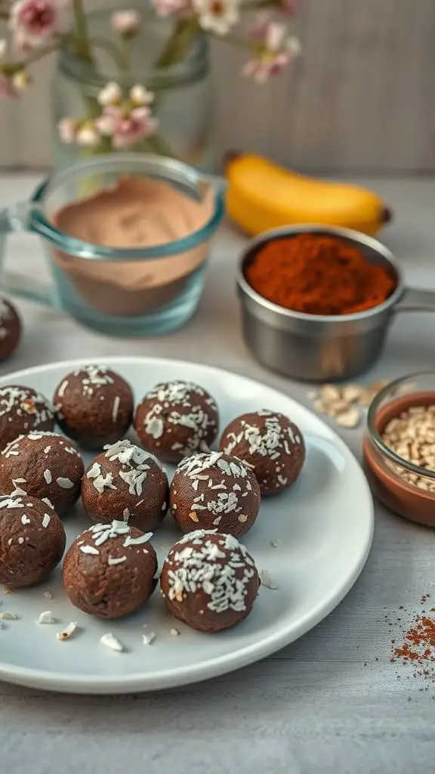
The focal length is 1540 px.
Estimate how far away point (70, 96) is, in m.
0.952
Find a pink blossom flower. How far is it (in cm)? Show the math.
Pixel: (270, 50)
Edges: (261, 83), (276, 23)
Size in the image = √((276 − 261)² + (83 − 23)²) = 62 px
Real size ≈ 3.7 cm
Depth = focal length × real size ÷ size in the image = 1540 × 3.7 ÷ 62 = 91.9 cm
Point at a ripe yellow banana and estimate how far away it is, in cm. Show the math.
Pixel: (296, 198)
Edges: (229, 186), (390, 217)
Size in the image = √((390 − 229)² + (217 − 186)²) = 164 px
Real size ≈ 10.4 cm
Depth = focal length × real size ÷ size in the image = 1540 × 10.4 ÷ 164 = 97.7 cm
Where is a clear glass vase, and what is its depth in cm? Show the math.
Pixel: (164, 82)
Edges: (57, 64), (212, 112)
Size in the image = √((212 − 57)² + (112 − 64)²) = 162 px
Real size ≈ 10.1 cm
Depth = focal length × real size ÷ size in the image = 1540 × 10.1 ÷ 162 = 96.0 cm
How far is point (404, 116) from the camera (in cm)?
105.2
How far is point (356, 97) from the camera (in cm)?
104.3
